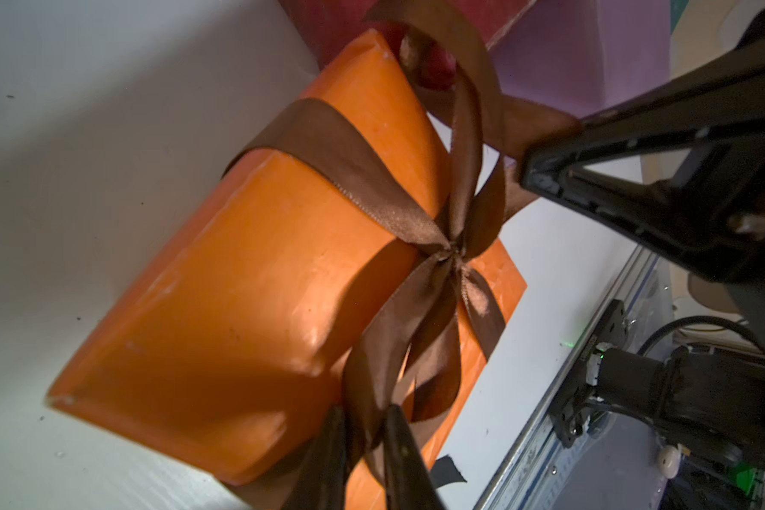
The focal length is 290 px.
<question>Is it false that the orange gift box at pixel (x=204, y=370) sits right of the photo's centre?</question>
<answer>yes</answer>
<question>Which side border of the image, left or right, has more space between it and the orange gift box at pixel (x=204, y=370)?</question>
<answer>right</answer>
